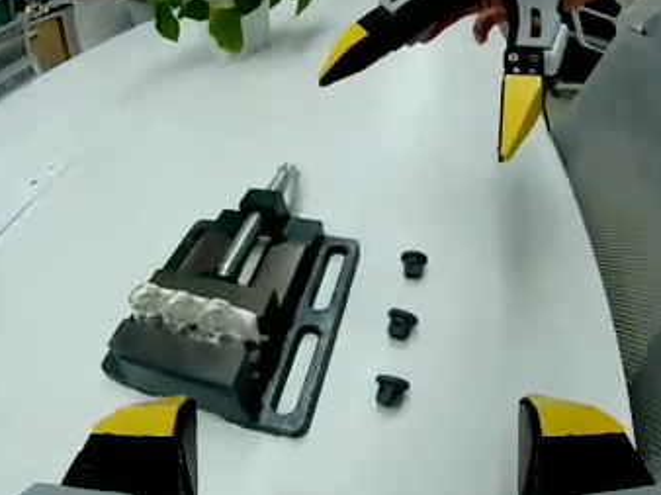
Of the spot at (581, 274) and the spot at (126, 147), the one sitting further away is the spot at (126, 147).
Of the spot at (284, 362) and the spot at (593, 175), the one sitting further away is the spot at (593, 175).
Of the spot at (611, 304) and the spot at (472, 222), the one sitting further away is the spot at (472, 222).
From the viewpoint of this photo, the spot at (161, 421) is 93 mm away.
